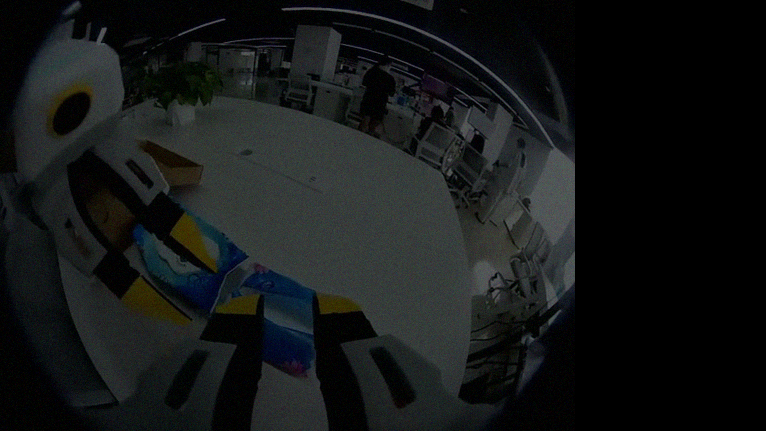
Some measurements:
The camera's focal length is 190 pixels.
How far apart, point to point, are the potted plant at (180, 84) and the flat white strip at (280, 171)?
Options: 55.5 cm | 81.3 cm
55.5 cm
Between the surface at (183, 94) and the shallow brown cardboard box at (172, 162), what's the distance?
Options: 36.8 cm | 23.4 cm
36.8 cm
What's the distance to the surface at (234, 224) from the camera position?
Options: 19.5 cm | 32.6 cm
32.6 cm
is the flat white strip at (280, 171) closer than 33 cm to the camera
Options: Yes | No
No
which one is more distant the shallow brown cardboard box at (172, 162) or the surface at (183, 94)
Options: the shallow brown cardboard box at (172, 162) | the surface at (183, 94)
the surface at (183, 94)
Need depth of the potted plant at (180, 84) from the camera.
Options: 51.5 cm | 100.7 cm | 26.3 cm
51.5 cm
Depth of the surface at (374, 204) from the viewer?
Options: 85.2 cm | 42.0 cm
42.0 cm
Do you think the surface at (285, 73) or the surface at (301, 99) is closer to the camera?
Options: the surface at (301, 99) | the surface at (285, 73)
the surface at (301, 99)
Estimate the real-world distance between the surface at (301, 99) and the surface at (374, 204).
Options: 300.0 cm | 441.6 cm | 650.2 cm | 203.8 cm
300.0 cm
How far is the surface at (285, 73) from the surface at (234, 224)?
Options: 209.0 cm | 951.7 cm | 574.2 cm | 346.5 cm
574.2 cm
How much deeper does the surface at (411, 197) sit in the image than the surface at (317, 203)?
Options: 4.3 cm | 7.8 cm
7.8 cm
